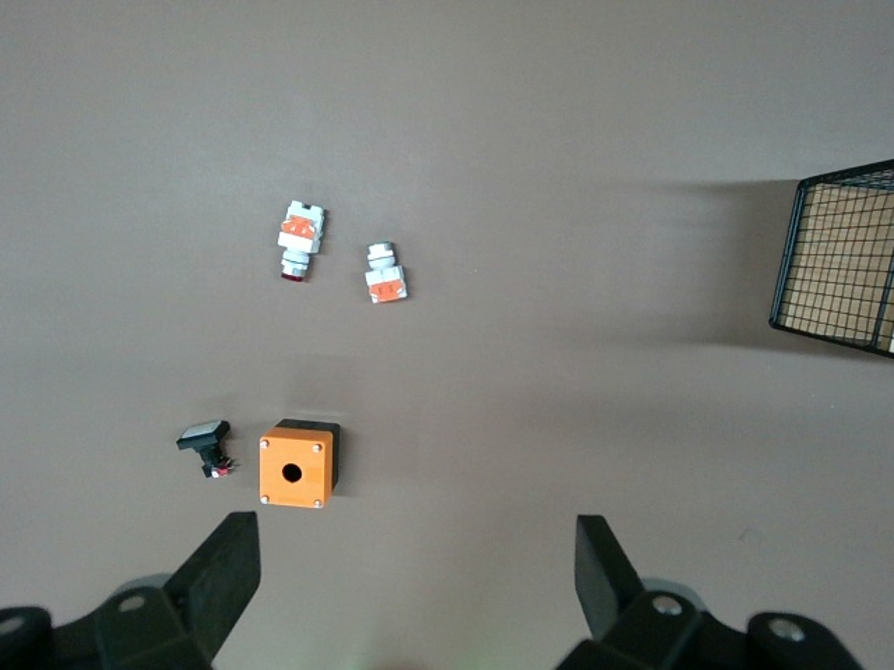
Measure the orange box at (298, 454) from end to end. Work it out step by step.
Real span: about 9.5 cm
Edges: (296, 505), (301, 420)
Span in the image = sqrt((301 - 296)^2 + (505 - 420)^2) = 85 px
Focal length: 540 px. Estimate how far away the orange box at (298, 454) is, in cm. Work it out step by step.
Depth = focal length * real span / span in the image = 540 * 9.5 / 85 = 60.4 cm
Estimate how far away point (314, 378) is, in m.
0.625
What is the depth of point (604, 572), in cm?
12.1
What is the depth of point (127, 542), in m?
0.673
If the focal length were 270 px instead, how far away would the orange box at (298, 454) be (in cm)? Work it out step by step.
Depth = focal length * real span / span in the image = 270 * 9.5 / 85 = 30.2 cm
